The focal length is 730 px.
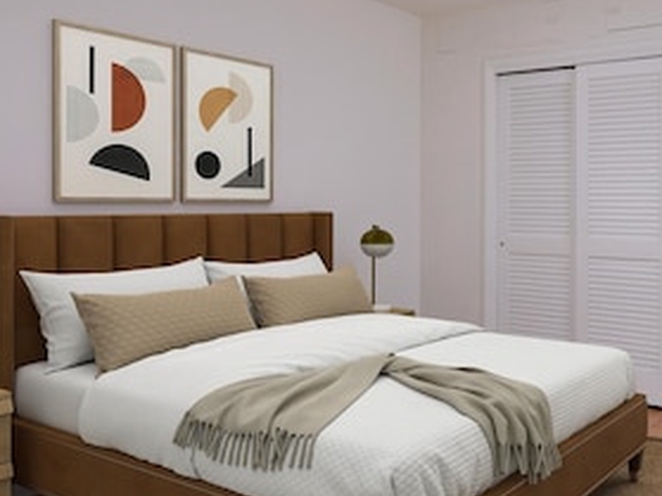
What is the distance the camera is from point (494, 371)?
108 inches

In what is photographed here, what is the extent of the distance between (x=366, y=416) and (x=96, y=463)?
1113 mm

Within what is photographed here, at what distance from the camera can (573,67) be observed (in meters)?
4.55

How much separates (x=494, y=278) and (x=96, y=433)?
300 centimetres

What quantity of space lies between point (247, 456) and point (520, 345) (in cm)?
143

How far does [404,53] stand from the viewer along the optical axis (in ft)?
17.2

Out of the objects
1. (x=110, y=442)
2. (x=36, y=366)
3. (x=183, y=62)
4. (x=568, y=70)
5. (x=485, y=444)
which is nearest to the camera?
(x=485, y=444)

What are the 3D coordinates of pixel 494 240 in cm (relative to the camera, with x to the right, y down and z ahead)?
(116, -5, 504)

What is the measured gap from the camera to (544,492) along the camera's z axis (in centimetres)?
246

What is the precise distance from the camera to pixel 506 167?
4.98 metres

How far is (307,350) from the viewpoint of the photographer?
2.91 metres

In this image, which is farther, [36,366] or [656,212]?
[656,212]

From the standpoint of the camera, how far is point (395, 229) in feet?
17.1

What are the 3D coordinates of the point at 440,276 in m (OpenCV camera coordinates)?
(0.82, 0.21, 5.35)

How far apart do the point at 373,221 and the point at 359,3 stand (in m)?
1.47

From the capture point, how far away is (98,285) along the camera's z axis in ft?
10.8

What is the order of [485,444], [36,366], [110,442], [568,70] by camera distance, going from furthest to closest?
[568,70] → [36,366] → [110,442] → [485,444]

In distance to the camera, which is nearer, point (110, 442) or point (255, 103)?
point (110, 442)

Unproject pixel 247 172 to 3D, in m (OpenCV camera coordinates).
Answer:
(-0.43, -0.43, 4.21)

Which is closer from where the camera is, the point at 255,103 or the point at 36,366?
the point at 36,366

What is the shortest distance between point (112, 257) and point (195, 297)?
547 mm

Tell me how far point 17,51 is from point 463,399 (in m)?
2.38

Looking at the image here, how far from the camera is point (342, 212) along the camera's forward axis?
4840mm
